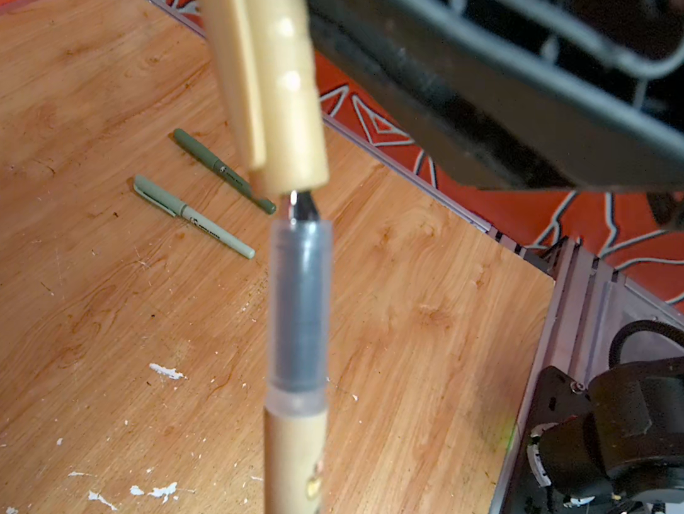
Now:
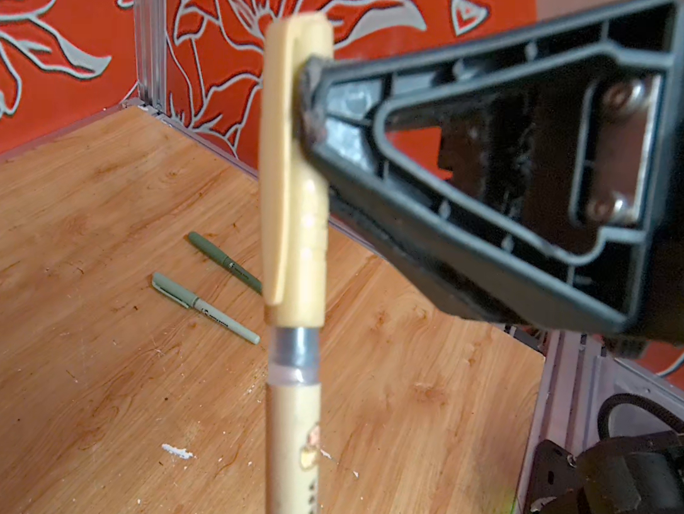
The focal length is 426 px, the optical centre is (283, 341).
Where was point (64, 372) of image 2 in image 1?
[38, 284]
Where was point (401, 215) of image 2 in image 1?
moved
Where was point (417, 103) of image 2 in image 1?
moved
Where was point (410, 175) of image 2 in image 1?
moved
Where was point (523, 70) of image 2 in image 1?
moved
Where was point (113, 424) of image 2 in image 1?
[95, 342]
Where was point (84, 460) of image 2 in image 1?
[65, 379]
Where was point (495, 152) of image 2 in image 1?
moved
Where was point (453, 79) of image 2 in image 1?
moved
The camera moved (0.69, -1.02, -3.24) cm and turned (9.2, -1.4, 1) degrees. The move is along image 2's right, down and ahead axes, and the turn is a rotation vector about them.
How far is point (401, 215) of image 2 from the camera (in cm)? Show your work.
Same point in image 1: it moved, so can't triangulate
Depth ≈ 8.7 cm
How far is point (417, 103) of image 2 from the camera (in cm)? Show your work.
Same point in image 1: it moved, so can't triangulate
Depth ≈ 8.3 cm
